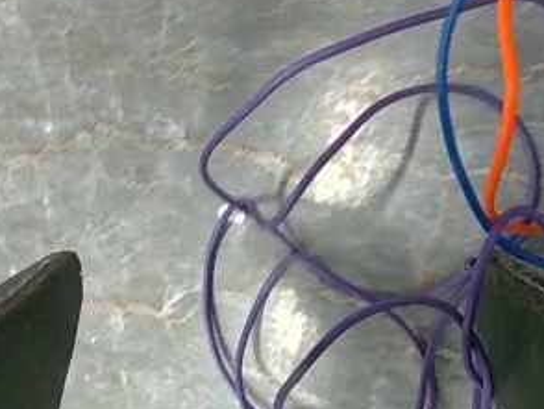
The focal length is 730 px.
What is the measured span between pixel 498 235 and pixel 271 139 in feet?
0.200

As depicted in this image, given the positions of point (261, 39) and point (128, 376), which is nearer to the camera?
point (261, 39)

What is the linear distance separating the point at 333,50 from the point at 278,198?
3.9cm

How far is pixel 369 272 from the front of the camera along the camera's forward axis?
0.564 ft

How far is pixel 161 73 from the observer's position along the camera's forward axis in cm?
19.4

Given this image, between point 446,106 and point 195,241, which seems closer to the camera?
point 446,106

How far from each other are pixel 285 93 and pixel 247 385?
0.076 m

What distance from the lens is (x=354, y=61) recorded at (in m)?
0.170

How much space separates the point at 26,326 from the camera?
121 millimetres

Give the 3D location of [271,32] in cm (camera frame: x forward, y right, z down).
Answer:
(17.9, 0.0, -4.3)

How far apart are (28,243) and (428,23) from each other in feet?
0.440

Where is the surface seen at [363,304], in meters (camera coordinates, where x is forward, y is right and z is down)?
(0.173, 0.022, 0.024)

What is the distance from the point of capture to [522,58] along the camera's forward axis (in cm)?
15.3

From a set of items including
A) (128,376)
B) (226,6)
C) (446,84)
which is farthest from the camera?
(128,376)

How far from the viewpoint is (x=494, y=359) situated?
13.7 cm

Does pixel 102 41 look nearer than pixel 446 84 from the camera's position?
No

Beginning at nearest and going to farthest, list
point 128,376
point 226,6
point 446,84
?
1. point 446,84
2. point 226,6
3. point 128,376

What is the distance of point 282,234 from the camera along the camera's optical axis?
0.181 m

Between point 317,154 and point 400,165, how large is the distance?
0.021m

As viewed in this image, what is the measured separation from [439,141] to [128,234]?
3.56 inches

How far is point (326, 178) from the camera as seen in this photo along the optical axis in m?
0.175

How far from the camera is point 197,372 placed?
19.6 centimetres

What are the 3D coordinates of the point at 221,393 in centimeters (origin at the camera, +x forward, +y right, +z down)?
(19.3, -1.3, 5.0)
